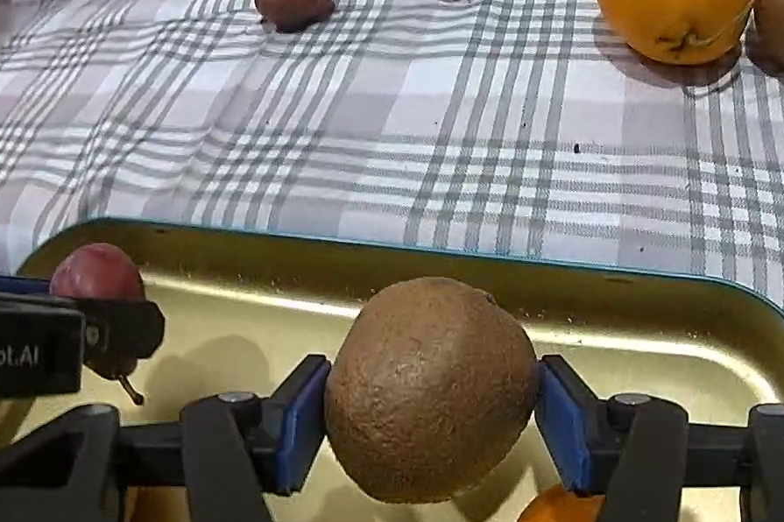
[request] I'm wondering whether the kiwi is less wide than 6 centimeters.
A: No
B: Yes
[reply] B
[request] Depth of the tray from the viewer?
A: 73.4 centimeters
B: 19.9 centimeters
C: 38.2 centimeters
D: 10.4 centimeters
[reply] B
